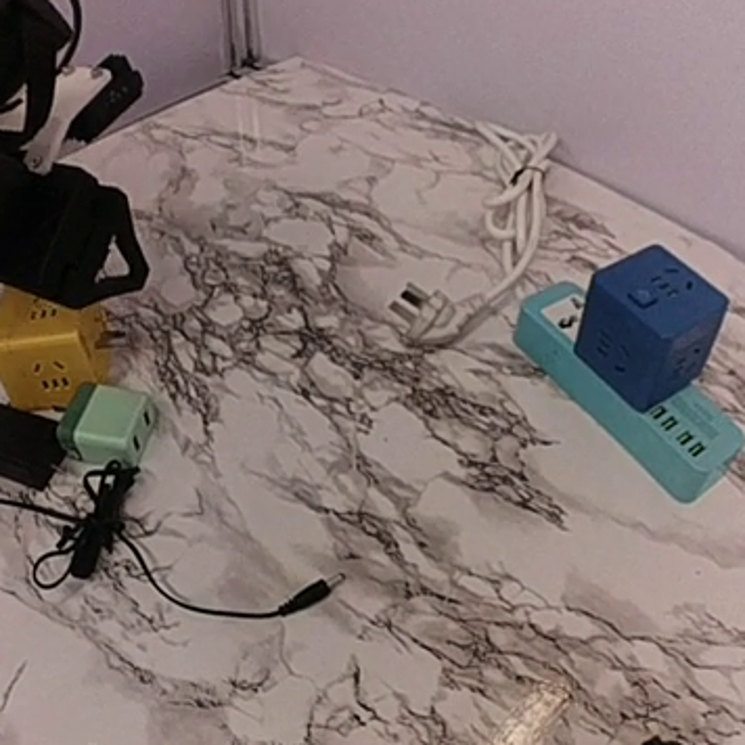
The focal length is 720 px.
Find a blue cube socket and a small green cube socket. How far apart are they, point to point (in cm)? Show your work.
Blue cube socket: pixel (653, 325), depth: about 34.2 cm
Small green cube socket: pixel (107, 423), depth: about 37.7 cm
Difference in the image plane: about 29.0 cm
Depth difference = 37.7 - 34.2 = 3.5 cm
Total distance = sqrt(difference in the image plane^2 + depth difference^2) = sqrt(29.0^2 + 3.5^2) = 29.2 cm
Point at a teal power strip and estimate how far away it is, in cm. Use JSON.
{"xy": [691, 453], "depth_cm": 36.9}
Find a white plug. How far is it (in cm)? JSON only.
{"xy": [425, 308], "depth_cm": 43.1}
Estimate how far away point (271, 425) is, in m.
0.412
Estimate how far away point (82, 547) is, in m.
0.346
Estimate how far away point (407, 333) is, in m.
0.452
